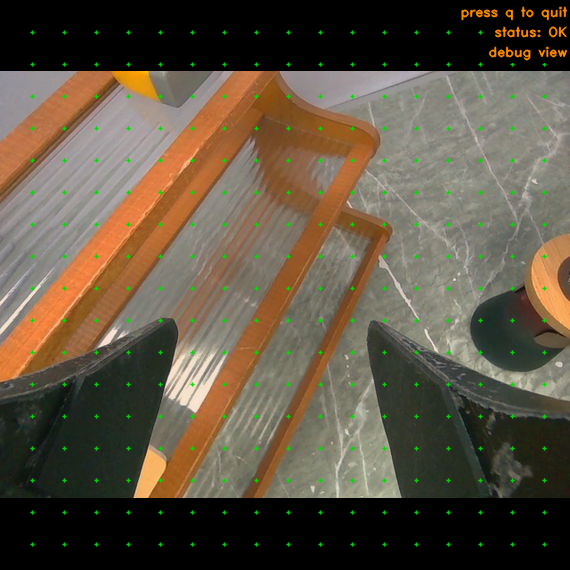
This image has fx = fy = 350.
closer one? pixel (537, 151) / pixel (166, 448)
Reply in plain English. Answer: I'd say pixel (166, 448).
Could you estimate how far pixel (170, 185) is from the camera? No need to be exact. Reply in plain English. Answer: I'd estimate 16 centimetres.
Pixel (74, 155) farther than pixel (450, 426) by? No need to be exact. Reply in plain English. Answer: Around 10 centimetres, I think.
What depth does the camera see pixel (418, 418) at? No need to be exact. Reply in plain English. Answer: It's roughly 10 centimetres from the lens.
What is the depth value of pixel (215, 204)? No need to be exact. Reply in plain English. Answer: 34 centimetres, roughly.
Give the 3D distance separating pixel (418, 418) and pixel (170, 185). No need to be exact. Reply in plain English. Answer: Around 14 centimetres, point to point.
